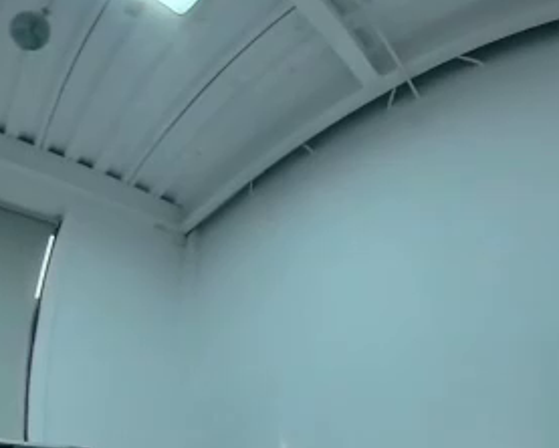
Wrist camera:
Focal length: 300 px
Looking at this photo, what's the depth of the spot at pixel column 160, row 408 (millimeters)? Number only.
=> 1926
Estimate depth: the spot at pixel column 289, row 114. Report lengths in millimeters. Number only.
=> 2132
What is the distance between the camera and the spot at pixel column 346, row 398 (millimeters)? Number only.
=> 1143
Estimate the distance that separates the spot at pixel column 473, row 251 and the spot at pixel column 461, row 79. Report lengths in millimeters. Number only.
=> 1062
